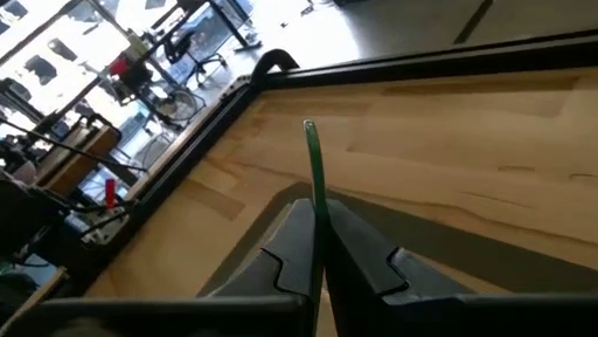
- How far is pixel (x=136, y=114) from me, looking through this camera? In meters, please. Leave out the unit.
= 3.548
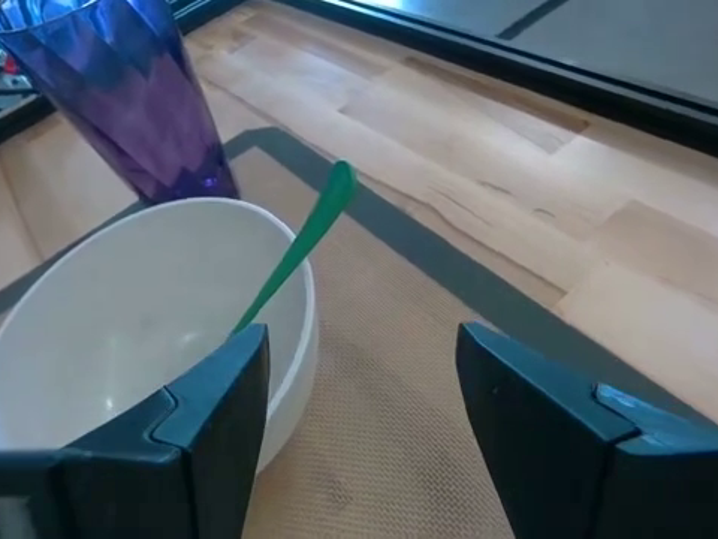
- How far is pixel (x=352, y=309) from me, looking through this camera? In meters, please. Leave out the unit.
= 0.270
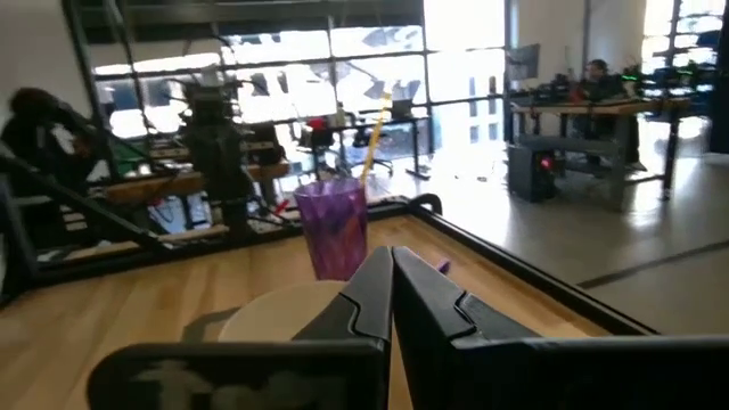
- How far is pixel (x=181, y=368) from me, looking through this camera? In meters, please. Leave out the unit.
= 0.034
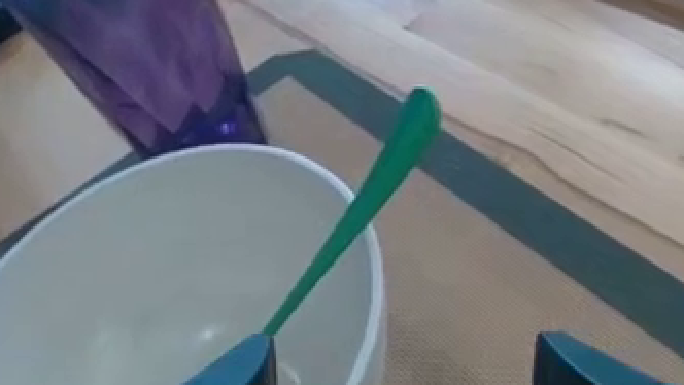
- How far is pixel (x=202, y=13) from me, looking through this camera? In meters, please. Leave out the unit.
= 0.292
